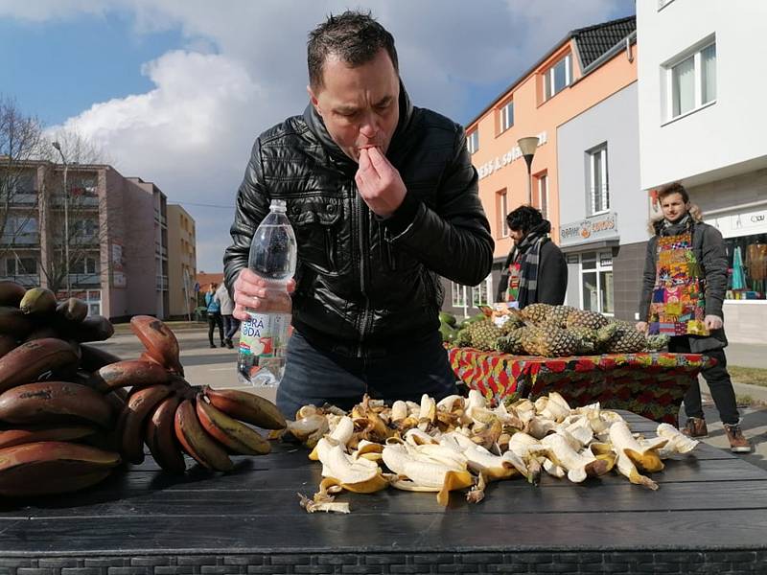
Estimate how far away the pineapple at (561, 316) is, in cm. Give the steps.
Edge pixels: (548, 313), (576, 313)
Actual size ≈ 20.5 cm
Apparent size = 576 - 548 = 28 px
Focal length ≈ 610 px
Distance from the camera = focal length · actual size / apparent size = 610 · 20.5 / 28 = 446.6 cm
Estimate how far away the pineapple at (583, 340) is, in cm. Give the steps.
Edge pixels: (567, 331), (594, 331)
Actual size ≈ 17.1 cm
Apparent size = 594 - 567 = 27 px
Distance from the camera = focal length · actual size / apparent size = 610 · 17.1 / 27 = 386.3 cm
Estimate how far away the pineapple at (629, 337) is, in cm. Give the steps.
Edge pixels: (610, 340), (646, 340)
Actual size ≈ 23.9 cm
Apparent size = 646 - 610 = 36 px
Distance from the camera = focal length · actual size / apparent size = 610 · 23.9 / 36 = 405.0 cm
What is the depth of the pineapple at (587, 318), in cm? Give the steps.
Edge pixels: (566, 318), (608, 322)
Actual size ≈ 29.3 cm
Apparent size = √((608 - 566)² + (322 - 318)²) = 42 px
Distance from the camera = focal length · actual size / apparent size = 610 · 29.3 / 42 = 425.5 cm
